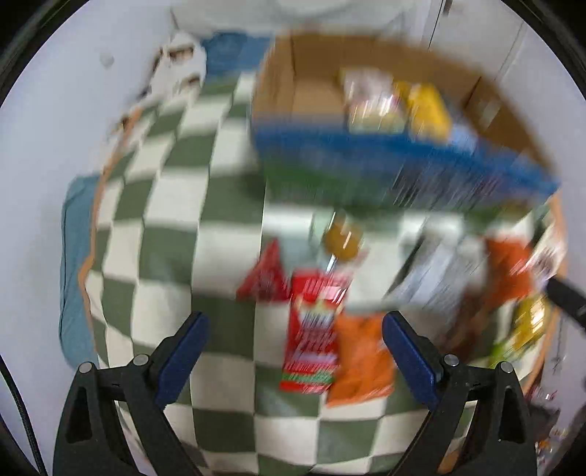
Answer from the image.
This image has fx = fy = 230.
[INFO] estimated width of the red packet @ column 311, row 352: 46 mm.
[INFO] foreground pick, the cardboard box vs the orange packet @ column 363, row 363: The orange packet.
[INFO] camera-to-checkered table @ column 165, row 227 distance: 226 mm.
